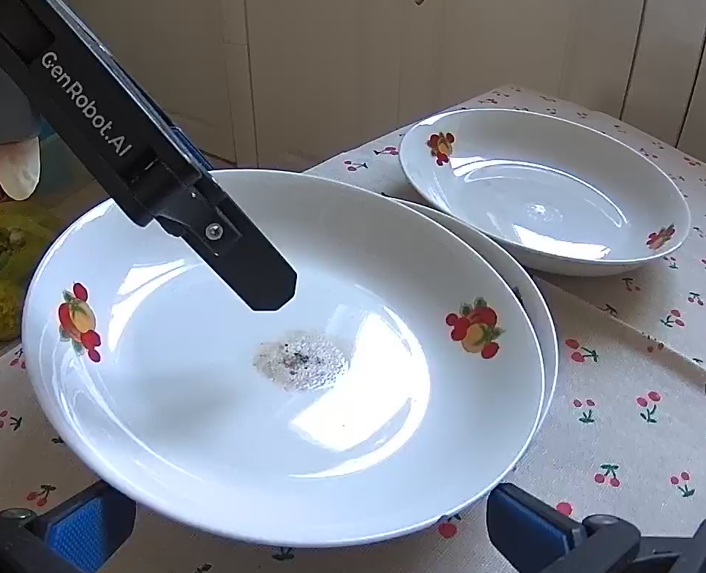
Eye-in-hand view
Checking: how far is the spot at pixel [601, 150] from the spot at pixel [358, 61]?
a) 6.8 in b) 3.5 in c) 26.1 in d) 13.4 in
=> c
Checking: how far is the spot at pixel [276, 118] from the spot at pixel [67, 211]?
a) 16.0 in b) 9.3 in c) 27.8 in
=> c
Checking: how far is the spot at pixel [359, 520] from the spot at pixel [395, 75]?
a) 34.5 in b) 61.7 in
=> a
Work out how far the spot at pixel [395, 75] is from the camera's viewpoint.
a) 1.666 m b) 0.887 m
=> b
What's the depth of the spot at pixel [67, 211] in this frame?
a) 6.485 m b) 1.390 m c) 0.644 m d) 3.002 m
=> b
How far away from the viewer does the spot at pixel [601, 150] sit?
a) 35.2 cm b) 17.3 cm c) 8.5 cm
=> a
